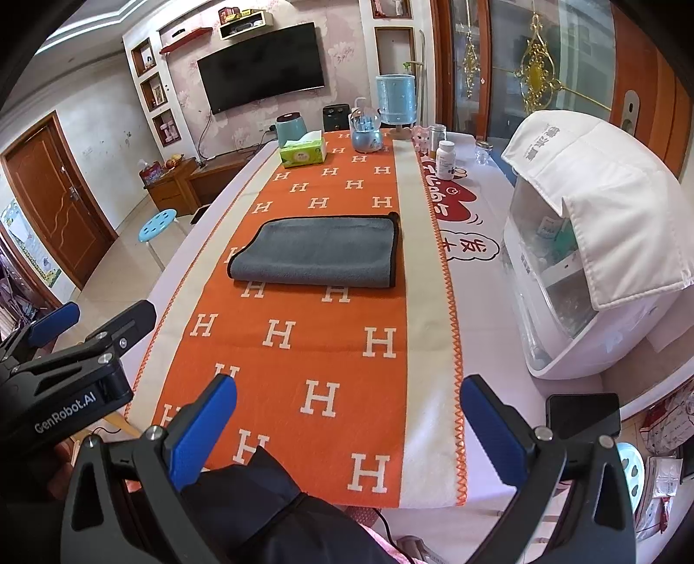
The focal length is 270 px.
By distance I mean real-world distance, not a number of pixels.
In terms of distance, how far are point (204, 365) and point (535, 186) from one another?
50.2cm

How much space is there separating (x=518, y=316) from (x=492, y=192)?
1.295 ft

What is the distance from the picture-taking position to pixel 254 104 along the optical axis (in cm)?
182.4

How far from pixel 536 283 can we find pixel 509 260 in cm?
15.3

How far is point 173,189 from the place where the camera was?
2015 millimetres

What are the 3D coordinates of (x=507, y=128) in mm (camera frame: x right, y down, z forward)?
(501, -536, 599)

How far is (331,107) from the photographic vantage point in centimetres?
174.6

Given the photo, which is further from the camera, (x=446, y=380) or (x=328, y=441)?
(x=446, y=380)

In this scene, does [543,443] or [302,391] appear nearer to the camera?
[543,443]

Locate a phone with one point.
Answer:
[581, 411]

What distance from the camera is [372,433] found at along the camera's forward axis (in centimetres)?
28.2

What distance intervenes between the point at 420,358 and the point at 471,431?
11.9 cm

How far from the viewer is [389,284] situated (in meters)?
0.396

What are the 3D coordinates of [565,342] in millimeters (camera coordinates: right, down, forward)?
(227, 47, 206)

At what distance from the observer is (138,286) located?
1.722m

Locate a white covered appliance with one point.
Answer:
[594, 242]

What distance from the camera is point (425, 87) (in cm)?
150.5

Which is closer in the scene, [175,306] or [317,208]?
[175,306]

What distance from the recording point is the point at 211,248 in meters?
0.548
